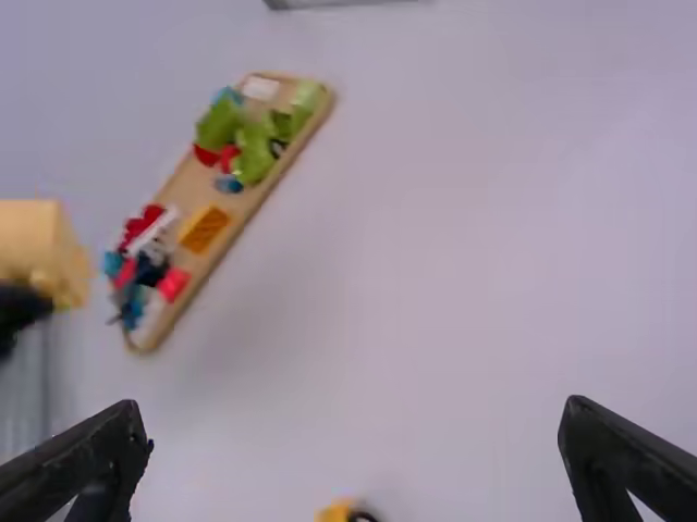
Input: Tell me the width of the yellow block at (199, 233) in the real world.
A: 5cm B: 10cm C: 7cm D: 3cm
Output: D: 3cm
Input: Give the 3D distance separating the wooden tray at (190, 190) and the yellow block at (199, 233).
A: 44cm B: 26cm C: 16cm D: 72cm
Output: C: 16cm
